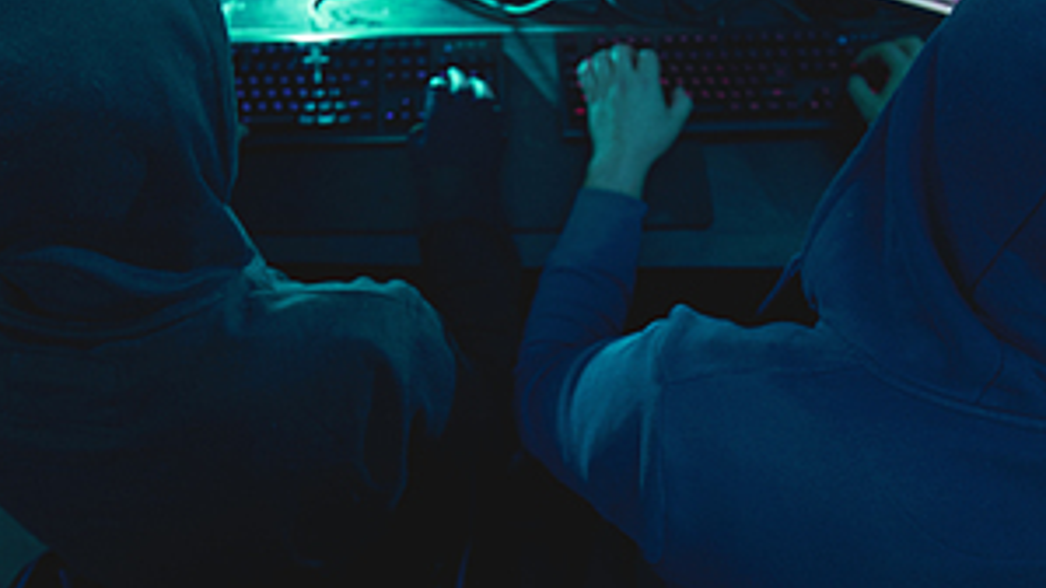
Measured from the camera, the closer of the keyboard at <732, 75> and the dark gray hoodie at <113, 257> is the dark gray hoodie.
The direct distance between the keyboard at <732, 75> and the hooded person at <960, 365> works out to 50.5 centimetres.
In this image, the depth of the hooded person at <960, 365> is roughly 53.0 centimetres.
